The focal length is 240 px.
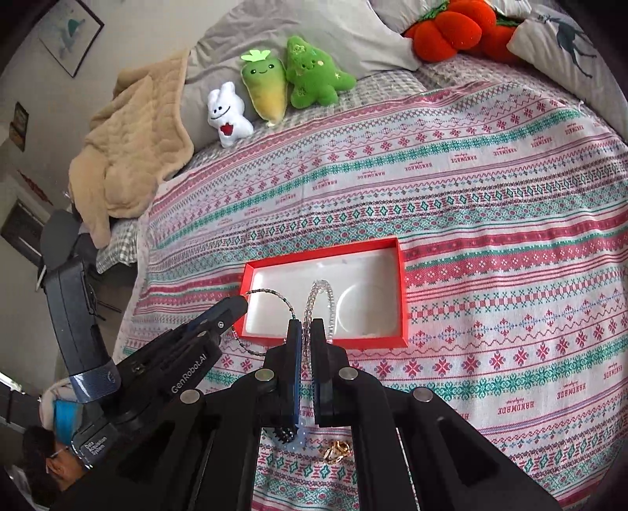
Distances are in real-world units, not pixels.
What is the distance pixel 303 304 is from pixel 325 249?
0.204ft

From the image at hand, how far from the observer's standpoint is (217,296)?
1.150ft

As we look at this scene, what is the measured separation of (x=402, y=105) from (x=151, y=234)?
0.733m

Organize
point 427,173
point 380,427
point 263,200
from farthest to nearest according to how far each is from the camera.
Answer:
point 263,200 → point 427,173 → point 380,427

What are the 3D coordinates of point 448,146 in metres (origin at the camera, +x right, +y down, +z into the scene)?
(0.200, -0.169, 0.270)

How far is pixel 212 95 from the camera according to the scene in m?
0.523

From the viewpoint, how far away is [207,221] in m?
0.478

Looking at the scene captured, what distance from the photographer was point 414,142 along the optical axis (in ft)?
0.979

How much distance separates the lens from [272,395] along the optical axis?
0.074m

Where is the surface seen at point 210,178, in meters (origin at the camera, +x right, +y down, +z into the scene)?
(-0.218, -0.198, 0.492)

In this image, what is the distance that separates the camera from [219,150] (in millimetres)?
634

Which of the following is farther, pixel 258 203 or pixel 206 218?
pixel 206 218

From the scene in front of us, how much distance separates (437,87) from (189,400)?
0.666 metres

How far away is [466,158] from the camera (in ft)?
0.844

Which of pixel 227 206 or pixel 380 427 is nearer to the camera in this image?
pixel 380 427

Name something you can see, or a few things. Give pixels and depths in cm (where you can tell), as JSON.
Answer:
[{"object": "clear beaded bracelet", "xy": [332, 299]}, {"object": "white moulded liner", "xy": [369, 295], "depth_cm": 21.9}]

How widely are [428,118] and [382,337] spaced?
33.5cm

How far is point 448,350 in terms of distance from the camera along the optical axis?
0.612 ft
